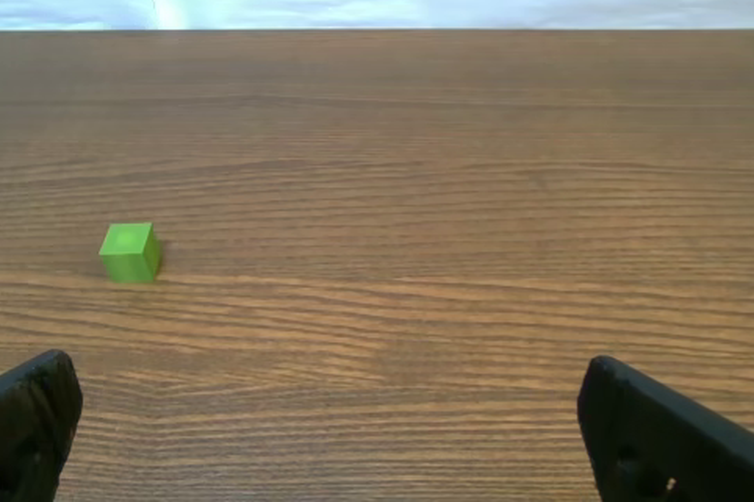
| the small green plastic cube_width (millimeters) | 35 |
